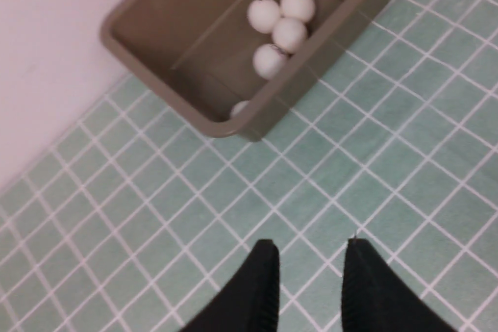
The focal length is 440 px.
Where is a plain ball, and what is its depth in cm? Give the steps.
Position in the image: (269, 56)
Edge pixels: (256, 72), (279, 48)
Apparent size = √((279 - 256)² + (72 - 48)²) = 33 px
Actual size ≈ 3.7 cm
Depth = focal length × actual size / apparent size = 440 × 3.7 / 33 = 49.3 cm
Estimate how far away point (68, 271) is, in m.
0.471
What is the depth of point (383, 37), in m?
0.518
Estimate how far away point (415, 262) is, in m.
0.396
